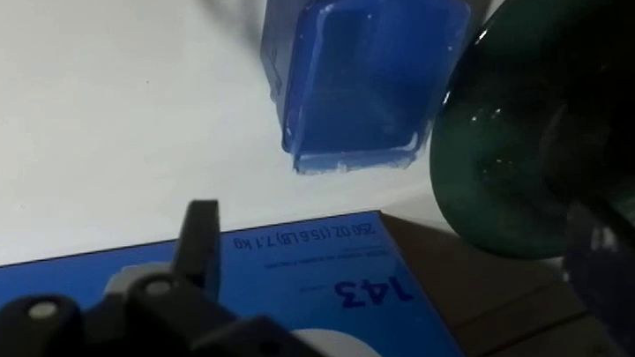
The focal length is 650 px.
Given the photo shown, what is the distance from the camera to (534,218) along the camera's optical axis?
43.4cm

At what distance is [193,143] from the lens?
13.21 inches

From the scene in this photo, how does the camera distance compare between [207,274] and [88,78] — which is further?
[88,78]

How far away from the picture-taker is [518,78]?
36.7 cm

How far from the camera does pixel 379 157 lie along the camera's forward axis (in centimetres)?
28.1

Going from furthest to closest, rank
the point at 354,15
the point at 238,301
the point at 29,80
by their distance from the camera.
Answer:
1. the point at 238,301
2. the point at 29,80
3. the point at 354,15

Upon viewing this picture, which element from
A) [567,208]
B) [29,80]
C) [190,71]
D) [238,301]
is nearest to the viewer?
[29,80]

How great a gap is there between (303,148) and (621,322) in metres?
0.147

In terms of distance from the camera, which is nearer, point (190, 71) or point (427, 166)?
point (190, 71)

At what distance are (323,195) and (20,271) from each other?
0.567ft

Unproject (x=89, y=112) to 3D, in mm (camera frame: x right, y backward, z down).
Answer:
(-110, -305, -32)

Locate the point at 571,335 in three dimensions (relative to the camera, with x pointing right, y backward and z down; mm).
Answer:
(194, -519, 120)

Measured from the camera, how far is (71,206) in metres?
0.334

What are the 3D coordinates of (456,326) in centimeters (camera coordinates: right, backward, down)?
(10.4, -50.4, 11.2)

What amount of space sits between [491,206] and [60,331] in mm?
353

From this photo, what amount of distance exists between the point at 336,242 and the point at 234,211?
62 millimetres

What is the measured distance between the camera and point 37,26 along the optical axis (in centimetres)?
27.2

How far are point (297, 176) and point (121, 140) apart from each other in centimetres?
10.4

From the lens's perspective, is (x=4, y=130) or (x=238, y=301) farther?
(x=238, y=301)

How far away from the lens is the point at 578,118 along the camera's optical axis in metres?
0.389

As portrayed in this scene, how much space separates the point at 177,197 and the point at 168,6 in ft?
0.365

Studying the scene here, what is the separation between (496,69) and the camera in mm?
362

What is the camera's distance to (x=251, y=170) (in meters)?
0.359
